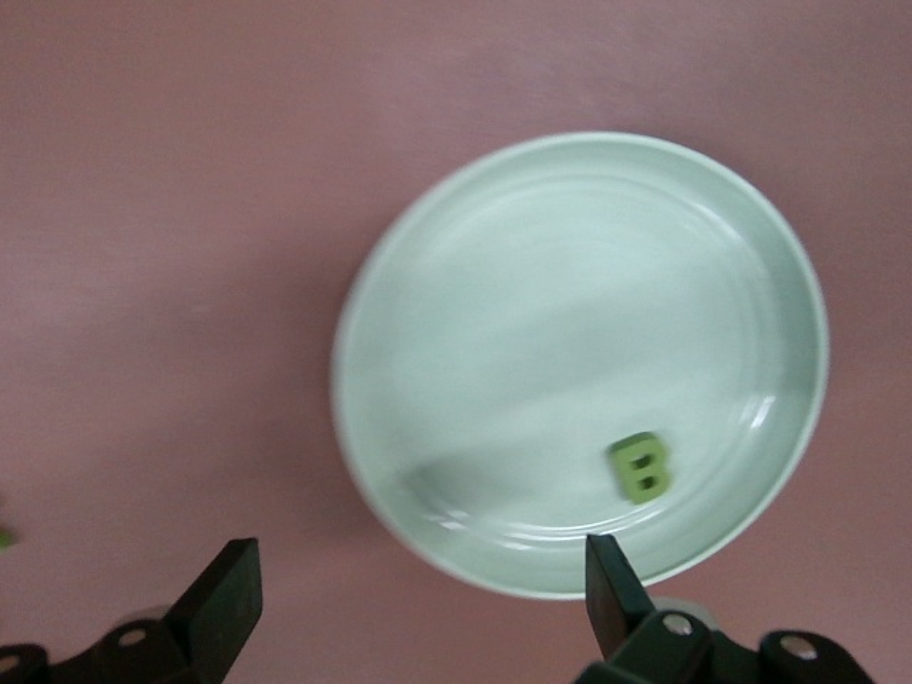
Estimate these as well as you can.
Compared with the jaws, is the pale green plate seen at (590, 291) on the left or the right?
right
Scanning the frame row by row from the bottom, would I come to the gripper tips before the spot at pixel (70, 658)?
no
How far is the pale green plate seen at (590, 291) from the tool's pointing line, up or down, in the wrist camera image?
up by 0.074 m
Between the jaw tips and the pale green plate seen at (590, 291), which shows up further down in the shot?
the jaw tips
